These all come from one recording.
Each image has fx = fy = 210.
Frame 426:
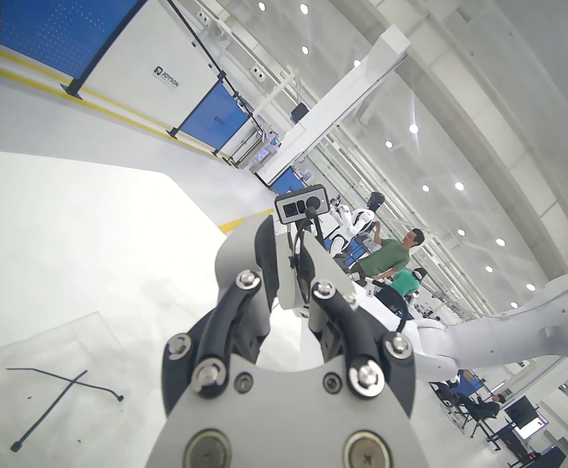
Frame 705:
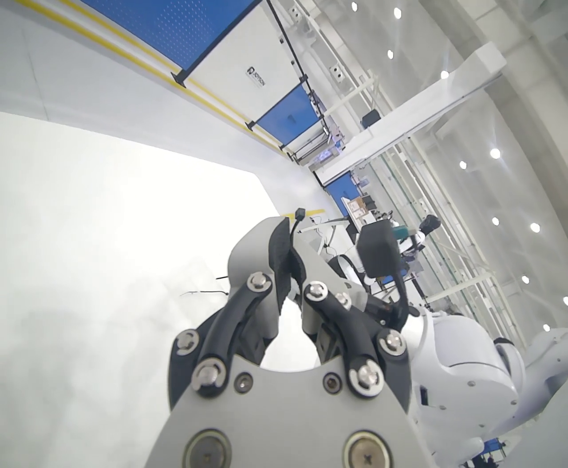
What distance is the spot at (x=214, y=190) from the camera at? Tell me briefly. Roughly 1.8 feet from the viewpoint.
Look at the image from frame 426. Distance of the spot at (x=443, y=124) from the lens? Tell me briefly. Close to 12.6 feet.
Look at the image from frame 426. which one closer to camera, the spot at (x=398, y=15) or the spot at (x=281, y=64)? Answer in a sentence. The spot at (x=398, y=15) is in front.
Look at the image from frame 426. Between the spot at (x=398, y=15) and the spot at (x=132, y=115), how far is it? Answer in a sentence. I'd say 12.9 feet.
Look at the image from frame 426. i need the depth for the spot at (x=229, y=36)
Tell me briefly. Approximately 13.3 feet.
